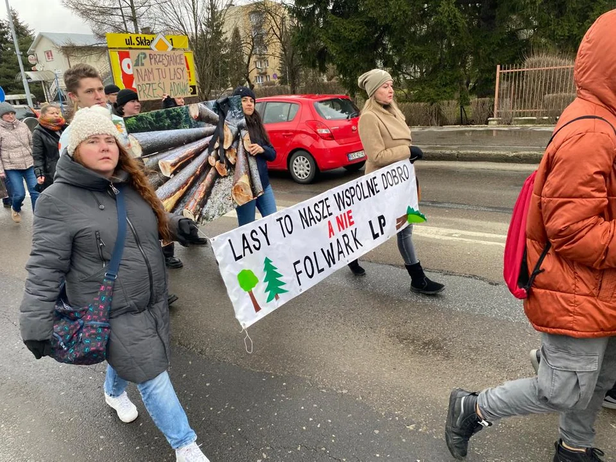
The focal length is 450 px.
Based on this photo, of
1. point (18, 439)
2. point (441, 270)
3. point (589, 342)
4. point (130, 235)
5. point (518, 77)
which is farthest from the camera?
point (518, 77)

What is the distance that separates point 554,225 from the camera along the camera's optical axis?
64.1 inches

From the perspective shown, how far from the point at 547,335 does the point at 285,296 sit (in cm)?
161

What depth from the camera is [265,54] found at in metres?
30.0

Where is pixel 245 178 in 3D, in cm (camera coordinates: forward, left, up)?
(443, 61, 52)

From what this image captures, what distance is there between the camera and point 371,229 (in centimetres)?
371

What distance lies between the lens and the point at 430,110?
15.0 m

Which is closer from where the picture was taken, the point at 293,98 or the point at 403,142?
the point at 403,142

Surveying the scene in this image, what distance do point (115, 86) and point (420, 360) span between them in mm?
4872

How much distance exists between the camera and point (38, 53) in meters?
64.9

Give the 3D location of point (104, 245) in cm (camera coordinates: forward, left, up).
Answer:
(195, 87, -6)

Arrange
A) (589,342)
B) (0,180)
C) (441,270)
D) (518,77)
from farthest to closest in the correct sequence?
(518,77), (0,180), (441,270), (589,342)

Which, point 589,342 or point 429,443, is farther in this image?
point 429,443

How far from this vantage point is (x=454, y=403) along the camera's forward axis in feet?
7.14

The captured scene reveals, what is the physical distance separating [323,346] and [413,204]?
1.57 metres

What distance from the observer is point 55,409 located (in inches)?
113

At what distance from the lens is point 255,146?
4.41 meters

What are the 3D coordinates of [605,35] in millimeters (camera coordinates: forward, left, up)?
(1525, -997, 655)

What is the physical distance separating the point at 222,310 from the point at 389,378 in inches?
67.5

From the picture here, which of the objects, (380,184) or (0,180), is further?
(0,180)

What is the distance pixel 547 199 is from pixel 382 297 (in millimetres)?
2405

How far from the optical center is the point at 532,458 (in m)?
2.15

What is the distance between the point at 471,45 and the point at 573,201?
14.9 metres
